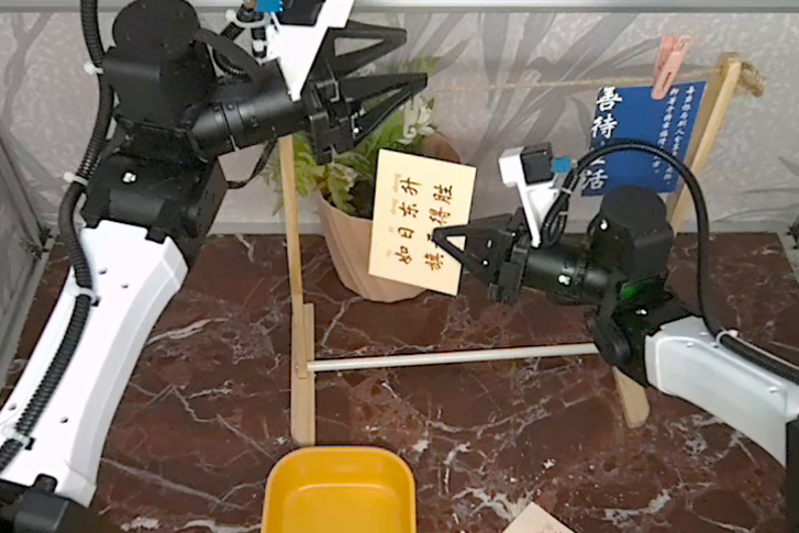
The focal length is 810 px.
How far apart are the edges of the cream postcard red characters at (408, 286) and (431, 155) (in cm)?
14.2
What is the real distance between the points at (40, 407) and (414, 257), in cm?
44.9
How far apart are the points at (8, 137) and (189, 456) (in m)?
0.52
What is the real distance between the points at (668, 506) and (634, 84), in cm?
49.5
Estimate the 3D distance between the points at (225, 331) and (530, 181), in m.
0.53
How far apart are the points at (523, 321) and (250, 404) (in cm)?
38.8
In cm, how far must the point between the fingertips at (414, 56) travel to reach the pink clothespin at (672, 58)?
24.2
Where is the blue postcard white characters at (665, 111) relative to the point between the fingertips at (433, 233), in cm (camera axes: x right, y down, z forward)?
21.9, -11.3, -4.9
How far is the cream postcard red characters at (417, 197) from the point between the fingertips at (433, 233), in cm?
4.1
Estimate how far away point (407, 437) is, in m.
1.00
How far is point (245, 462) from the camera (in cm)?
98.5
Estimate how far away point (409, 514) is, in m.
0.88
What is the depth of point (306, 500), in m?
0.95
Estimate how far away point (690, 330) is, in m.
0.69
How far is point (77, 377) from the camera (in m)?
0.49
